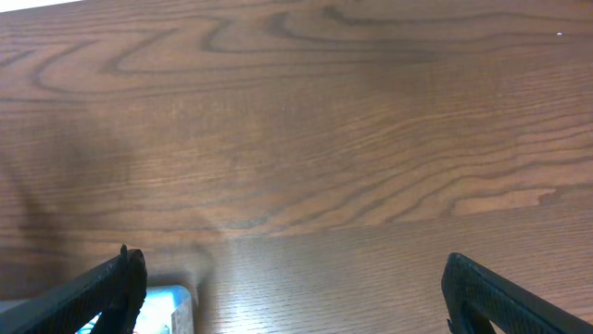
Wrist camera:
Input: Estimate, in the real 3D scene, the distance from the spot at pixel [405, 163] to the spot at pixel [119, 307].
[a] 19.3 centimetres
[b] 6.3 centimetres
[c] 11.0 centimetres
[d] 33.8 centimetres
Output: d
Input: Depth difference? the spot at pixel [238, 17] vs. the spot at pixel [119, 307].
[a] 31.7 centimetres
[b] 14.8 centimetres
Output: a
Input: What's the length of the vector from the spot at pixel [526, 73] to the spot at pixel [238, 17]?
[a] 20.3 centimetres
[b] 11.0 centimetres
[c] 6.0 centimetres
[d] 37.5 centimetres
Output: d
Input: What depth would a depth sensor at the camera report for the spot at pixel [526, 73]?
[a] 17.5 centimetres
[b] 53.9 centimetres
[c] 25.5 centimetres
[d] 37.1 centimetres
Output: d
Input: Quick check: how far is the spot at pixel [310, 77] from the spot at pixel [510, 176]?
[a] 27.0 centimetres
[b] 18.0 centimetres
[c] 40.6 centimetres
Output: a
